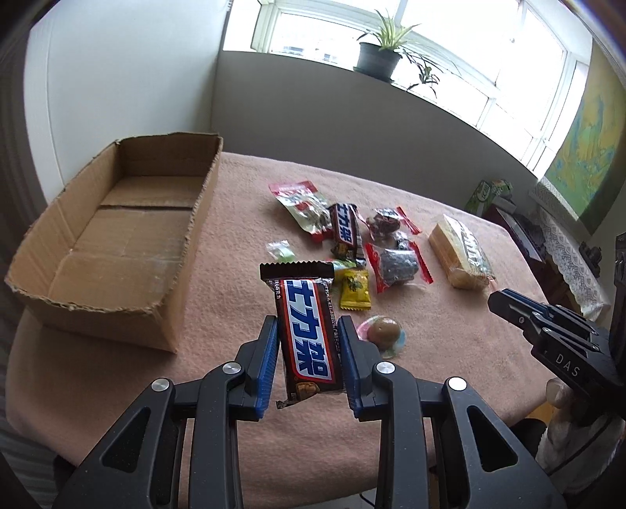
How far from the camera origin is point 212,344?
15.6 cm

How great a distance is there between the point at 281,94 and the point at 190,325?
71.6 centimetres

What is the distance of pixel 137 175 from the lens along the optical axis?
26.2 cm

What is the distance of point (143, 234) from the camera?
0.20 meters

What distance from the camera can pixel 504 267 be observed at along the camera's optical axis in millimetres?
343

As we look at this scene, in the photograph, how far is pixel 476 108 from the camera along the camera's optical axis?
1154mm

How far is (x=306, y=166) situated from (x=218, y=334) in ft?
1.00

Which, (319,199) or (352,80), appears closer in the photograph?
(319,199)

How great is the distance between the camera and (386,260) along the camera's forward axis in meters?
0.23

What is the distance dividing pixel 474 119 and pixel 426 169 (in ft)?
3.63

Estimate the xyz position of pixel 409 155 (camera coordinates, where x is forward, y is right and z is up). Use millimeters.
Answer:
(758, 363, 378)

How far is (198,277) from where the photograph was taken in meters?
0.19

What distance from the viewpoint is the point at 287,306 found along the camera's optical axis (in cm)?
11.2

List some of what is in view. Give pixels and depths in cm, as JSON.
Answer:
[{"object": "yellow packet", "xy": [353, 289], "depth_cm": 21.3}, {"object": "open cardboard box", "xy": [113, 238], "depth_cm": 18.7}, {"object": "round brown candy", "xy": [385, 331], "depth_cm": 18.1}, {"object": "table", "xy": [234, 305], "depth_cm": 18.2}, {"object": "brown chocolate bar", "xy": [307, 325], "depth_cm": 10.7}]

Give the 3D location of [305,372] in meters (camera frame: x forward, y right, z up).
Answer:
(0.096, -0.001, -0.048)

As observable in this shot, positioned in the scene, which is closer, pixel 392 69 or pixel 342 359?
pixel 342 359

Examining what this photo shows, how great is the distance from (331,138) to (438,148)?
405 millimetres

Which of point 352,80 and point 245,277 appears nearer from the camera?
point 245,277
